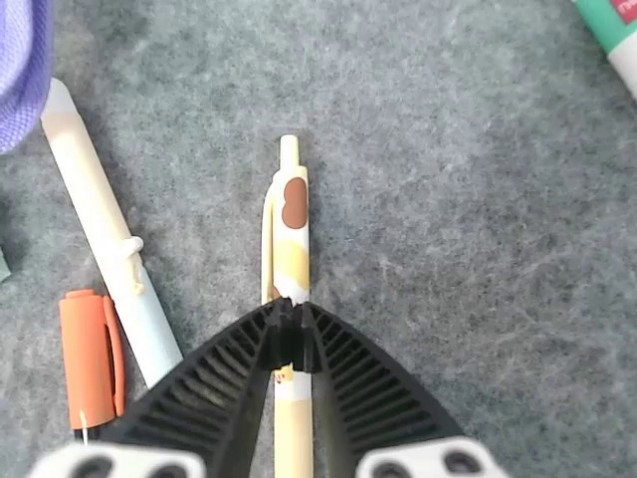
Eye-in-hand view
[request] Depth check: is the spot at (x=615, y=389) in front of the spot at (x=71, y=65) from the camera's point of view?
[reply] Yes.
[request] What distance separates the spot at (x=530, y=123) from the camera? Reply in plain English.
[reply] Roughly 139 millimeters.
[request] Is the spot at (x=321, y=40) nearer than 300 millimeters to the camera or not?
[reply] Yes.
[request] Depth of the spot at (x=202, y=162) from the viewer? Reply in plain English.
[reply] 149 millimeters or so.
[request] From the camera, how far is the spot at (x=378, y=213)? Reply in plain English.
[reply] About 140 millimeters.
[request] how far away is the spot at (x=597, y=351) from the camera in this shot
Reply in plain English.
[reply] The spot at (x=597, y=351) sits about 128 millimeters away.
